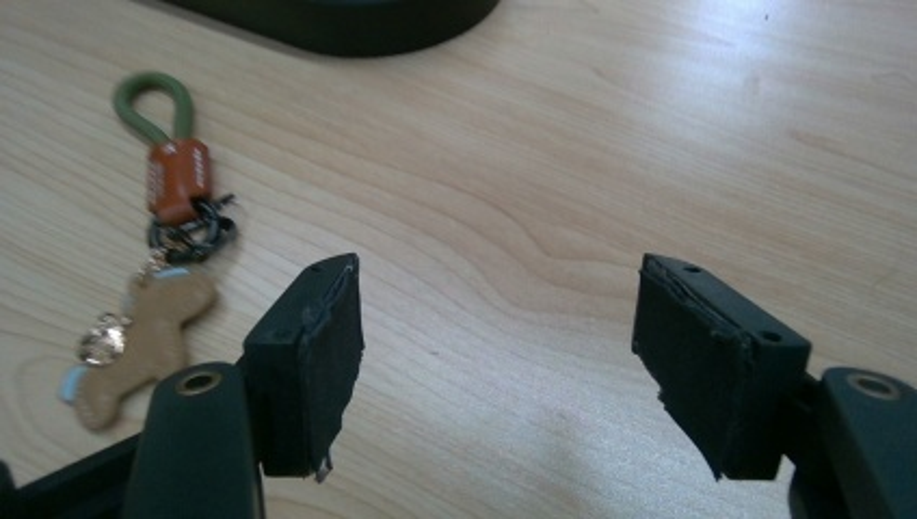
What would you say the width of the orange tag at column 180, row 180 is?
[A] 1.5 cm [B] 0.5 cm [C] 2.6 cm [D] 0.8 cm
C
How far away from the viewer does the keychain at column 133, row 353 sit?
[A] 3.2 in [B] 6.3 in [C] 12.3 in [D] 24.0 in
B
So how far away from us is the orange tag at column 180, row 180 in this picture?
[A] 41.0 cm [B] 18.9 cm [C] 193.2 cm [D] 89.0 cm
B
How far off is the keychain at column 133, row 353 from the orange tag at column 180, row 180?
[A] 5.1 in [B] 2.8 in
B
